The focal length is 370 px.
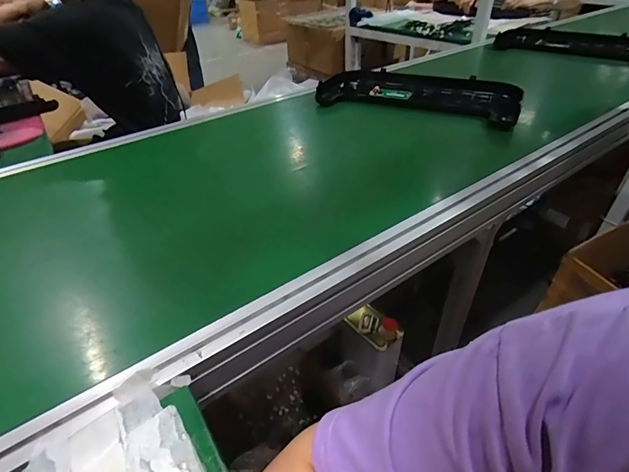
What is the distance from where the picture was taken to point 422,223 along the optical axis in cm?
55.7

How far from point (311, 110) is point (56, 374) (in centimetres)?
78.0

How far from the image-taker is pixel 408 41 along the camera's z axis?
5.465 ft

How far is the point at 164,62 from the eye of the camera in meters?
1.095

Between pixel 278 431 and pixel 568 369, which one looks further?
pixel 278 431

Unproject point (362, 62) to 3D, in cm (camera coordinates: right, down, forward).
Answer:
(26.9, -98.2, 206.2)

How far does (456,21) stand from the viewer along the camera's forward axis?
1.617m

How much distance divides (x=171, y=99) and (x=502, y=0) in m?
1.568

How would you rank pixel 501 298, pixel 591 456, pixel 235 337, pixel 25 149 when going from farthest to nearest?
pixel 501 298
pixel 25 149
pixel 235 337
pixel 591 456

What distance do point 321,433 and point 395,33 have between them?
1845 mm

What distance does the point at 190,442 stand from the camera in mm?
324

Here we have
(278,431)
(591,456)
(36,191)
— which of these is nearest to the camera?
(591,456)

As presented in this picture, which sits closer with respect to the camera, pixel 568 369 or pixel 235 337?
pixel 568 369

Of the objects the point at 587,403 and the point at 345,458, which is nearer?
the point at 587,403

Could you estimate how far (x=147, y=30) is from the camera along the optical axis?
40.95 inches

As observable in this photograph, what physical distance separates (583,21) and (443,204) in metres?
1.697

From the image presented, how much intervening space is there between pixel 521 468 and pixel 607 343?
7.1cm

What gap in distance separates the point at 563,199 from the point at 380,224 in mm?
851

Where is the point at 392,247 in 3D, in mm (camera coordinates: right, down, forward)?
(111, 16, 521)

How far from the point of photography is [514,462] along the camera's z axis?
175 mm

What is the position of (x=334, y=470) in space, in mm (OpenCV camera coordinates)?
(13, 153, 238)

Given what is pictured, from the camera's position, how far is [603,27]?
1.697 metres

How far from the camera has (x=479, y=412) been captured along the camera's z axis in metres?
0.188
